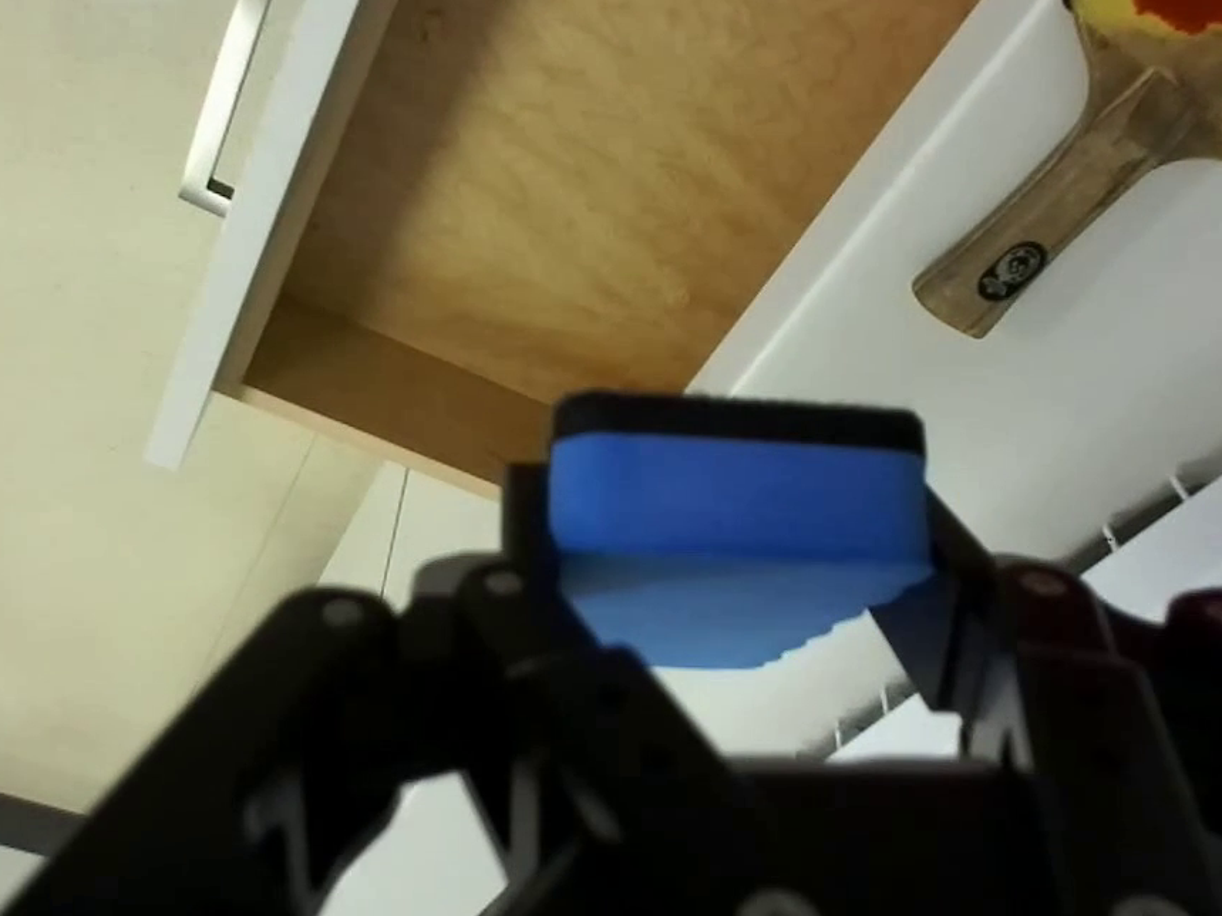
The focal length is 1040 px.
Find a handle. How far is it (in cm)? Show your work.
Pixel: (1127, 134)
Endpoints: (1031, 173), (1084, 229)
Size in pixels = sqrt((1084 - 1031)^2 + (229 - 173)^2) = 77 px
Actual size ≈ 2.7 cm
Depth = focal length * actual size / size in pixels = 1040 * 2.7 / 77 = 36.5 cm
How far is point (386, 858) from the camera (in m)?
0.722
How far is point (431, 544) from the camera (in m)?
1.070
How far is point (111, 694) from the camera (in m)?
2.031
